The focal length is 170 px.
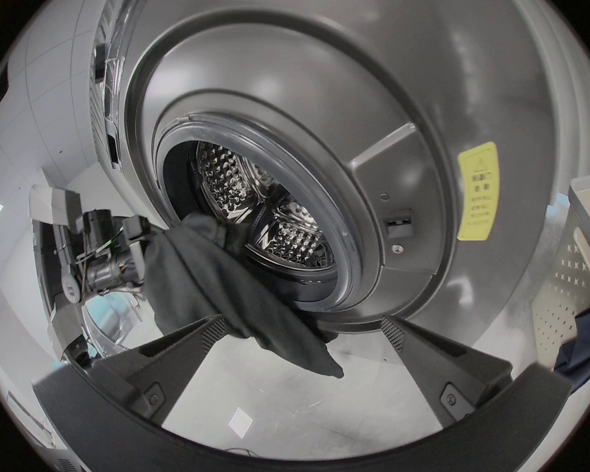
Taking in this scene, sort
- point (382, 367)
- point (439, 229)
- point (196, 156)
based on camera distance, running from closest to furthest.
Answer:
1. point (439, 229)
2. point (196, 156)
3. point (382, 367)

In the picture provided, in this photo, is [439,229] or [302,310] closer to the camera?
[439,229]

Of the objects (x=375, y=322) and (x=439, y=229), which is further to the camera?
(x=375, y=322)

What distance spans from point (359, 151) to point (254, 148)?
65mm

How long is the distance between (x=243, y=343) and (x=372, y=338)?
2.013ft

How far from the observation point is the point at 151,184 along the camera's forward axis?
9.75 inches

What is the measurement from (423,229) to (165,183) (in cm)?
29.8

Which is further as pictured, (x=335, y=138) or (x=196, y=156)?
(x=196, y=156)

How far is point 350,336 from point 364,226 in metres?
0.277

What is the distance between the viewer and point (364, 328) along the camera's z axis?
223 millimetres

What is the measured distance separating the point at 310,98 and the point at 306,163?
0.037m

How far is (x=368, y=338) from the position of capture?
0.838 ft

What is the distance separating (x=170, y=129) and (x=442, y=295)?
286mm

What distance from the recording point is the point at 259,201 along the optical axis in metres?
0.580

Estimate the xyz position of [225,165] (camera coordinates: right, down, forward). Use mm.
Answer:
(-212, -211, 465)

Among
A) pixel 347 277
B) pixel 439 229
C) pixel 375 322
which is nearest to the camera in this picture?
pixel 439 229

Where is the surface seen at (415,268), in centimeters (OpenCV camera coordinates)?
(9.1, 2.5, 11.0)

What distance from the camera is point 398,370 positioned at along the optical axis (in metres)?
0.323

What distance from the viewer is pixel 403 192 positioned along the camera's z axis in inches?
3.14

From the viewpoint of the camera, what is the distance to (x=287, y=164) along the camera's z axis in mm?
100

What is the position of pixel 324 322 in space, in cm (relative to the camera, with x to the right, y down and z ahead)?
(5.4, 16.1, 29.0)

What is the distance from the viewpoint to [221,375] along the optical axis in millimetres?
560

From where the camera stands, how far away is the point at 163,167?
0.562 ft
